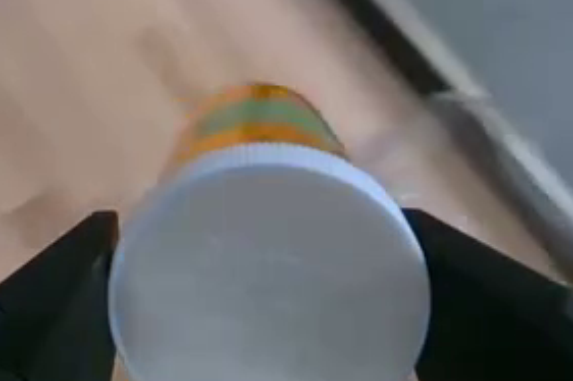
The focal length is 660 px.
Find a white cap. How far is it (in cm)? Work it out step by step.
Position in the image: (268, 286)
Endpoints: (111, 292), (427, 292)
Apparent span = 427 − 111 = 316 px
Physical span ≈ 4.3 cm
Depth = focal length × physical span / apparent span = 660 × 4.3 / 316 = 9.0 cm
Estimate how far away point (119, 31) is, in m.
0.47
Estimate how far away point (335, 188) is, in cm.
8.5
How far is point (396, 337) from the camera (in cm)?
9.0
